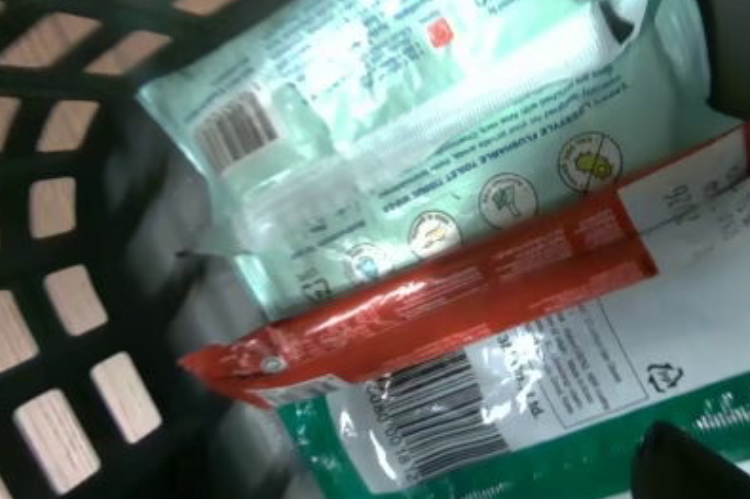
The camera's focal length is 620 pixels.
1. In a mirrored copy of this image, which would be further left, the barcode located at (236, 131) or the packet located at (356, 129)?
the packet
2. Stitching this image onto the left end of a panorama, would the barcode located at (236, 131) sit nearer the stitch line than the far edge?
no
